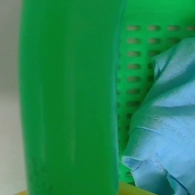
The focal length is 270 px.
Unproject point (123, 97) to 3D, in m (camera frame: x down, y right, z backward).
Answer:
(0.000, 0.014, -0.148)

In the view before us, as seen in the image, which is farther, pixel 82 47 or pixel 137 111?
pixel 137 111

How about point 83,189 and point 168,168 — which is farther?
point 168,168

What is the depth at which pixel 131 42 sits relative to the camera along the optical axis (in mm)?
142

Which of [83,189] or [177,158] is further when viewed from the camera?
[177,158]

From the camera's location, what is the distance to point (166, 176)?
15.2 centimetres

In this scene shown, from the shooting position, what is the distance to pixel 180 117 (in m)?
0.14

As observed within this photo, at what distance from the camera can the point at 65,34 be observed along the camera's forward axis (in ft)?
0.16

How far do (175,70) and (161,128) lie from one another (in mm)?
31

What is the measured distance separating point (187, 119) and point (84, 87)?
0.11 metres

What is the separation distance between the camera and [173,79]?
0.473ft

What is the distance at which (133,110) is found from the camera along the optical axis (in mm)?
151

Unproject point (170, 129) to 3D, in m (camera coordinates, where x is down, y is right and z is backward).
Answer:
(0.016, 0.036, -0.140)

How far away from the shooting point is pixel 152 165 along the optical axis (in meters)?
0.15

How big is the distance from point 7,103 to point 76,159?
0.09 metres

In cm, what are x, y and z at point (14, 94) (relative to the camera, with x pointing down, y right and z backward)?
(-0.2, -4.1, -13.1)

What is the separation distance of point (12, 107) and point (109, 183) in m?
0.09

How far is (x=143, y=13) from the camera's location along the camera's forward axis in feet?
0.47

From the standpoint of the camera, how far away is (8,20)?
0.12 meters
